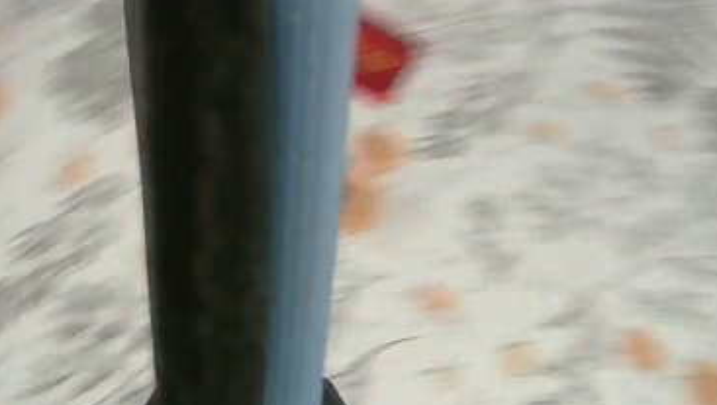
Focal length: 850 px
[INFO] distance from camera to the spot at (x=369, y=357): 41.4 cm
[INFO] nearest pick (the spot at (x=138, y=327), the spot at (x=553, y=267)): The spot at (x=138, y=327)
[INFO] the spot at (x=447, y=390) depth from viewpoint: 41.7 cm
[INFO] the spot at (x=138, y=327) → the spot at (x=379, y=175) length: 15.6 cm
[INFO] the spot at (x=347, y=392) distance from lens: 40.3 cm
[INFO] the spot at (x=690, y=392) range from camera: 45.2 cm
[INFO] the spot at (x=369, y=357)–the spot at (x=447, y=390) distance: 3.9 cm
